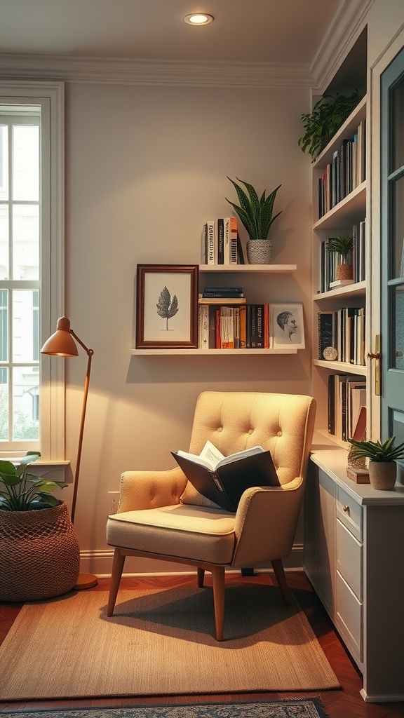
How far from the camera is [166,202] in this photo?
11.7 ft

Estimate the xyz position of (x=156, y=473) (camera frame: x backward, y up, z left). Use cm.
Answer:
(-318, -56, 22)

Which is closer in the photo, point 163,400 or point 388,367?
point 388,367

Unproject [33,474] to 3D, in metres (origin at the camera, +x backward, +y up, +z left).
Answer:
(-3.50, -0.62, 0.91)

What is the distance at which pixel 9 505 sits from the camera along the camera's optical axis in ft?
10.6

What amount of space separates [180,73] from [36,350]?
171cm

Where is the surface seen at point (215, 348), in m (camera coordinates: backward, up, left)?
(-3.51, 0.06, -0.07)

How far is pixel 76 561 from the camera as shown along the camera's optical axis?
3.25 m

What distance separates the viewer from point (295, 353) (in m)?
3.59

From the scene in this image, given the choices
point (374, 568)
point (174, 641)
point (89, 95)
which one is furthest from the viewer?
point (89, 95)

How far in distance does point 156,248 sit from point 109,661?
81.8 inches

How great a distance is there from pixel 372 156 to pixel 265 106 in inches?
49.0

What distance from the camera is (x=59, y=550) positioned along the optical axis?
314 cm

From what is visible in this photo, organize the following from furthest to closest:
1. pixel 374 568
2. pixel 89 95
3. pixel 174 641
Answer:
1. pixel 89 95
2. pixel 174 641
3. pixel 374 568

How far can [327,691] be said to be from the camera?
231 cm

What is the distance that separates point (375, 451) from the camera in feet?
7.57

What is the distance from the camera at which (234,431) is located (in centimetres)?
329

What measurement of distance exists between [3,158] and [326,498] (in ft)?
8.21

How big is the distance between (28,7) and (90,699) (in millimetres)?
2869

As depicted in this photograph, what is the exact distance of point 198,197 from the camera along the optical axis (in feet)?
11.8

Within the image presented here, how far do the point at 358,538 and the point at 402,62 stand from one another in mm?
1687

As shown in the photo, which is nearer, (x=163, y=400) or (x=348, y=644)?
(x=348, y=644)
